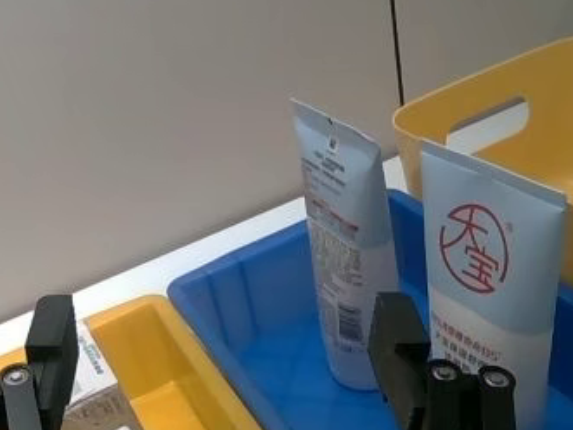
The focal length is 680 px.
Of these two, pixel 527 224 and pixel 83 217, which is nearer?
pixel 527 224

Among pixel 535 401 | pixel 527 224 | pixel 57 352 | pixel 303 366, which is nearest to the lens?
pixel 57 352

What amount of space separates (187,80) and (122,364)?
21.6 cm

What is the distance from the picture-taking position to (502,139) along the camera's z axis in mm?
505

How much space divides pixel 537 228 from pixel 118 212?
34.6 cm

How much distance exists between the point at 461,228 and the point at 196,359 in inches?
6.59

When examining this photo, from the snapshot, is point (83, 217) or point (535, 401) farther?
point (83, 217)

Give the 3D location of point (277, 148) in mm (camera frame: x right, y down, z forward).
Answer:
(-9, -56, 588)

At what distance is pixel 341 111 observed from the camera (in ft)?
1.99

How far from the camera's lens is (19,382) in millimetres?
145

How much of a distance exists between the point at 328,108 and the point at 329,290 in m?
0.24

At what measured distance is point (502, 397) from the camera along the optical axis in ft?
0.50

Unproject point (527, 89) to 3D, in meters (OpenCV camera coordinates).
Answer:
(0.167, -0.088, 0.507)

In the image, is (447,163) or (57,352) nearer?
(57,352)

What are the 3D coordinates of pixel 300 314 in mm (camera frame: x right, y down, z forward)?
(9, 72, 498)

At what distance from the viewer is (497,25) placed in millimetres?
674

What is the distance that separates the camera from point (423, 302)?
47.2cm

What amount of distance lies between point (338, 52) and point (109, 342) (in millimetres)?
307

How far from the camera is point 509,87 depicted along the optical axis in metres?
0.50

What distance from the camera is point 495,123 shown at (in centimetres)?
68.5

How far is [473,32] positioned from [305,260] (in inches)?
12.38

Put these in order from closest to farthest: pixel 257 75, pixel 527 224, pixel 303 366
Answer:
pixel 527 224 < pixel 303 366 < pixel 257 75

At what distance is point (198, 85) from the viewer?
0.52 meters
